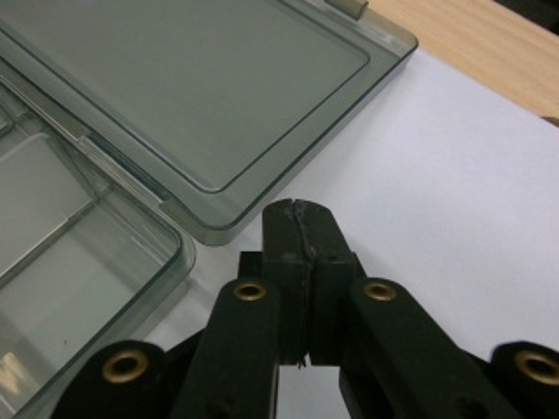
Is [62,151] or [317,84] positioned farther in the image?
[317,84]

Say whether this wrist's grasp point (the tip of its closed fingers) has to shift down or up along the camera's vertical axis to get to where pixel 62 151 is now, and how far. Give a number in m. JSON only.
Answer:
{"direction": "up", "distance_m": 0.023}

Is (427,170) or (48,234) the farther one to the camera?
(427,170)

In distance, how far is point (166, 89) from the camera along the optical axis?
6.08 inches

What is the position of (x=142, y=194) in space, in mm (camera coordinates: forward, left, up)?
(90, 33, 4)

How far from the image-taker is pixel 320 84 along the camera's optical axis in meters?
0.164

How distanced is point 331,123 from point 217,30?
72 millimetres

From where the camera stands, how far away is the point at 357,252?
13.8 centimetres

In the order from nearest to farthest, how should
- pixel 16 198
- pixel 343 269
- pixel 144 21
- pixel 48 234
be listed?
pixel 343 269 → pixel 16 198 → pixel 48 234 → pixel 144 21

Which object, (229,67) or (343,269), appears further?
(229,67)

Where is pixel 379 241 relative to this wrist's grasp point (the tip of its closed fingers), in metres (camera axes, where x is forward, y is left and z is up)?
(0.028, -0.033, -0.005)

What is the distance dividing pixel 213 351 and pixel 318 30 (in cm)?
16.5

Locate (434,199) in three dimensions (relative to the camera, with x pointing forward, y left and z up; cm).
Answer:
(15.0, -6.0, 0.4)

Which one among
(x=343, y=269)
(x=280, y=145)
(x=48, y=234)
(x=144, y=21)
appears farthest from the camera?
(x=144, y=21)

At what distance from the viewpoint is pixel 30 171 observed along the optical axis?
3.91 inches

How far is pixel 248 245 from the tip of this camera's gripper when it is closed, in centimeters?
2.6

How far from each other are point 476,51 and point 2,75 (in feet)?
0.761

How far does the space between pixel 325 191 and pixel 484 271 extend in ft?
0.210

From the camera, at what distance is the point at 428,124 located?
6.51 inches

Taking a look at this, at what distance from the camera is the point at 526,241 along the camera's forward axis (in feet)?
0.482

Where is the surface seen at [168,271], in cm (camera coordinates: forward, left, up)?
(8.5, 2.5, -1.4)

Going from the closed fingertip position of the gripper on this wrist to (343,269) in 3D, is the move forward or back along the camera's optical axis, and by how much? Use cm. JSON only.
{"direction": "back", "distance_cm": 3.7}

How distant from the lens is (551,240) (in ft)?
0.486

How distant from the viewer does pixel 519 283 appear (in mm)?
140

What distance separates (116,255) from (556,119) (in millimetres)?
228

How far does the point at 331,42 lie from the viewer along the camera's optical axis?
0.176 meters

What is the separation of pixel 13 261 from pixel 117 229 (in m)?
0.033
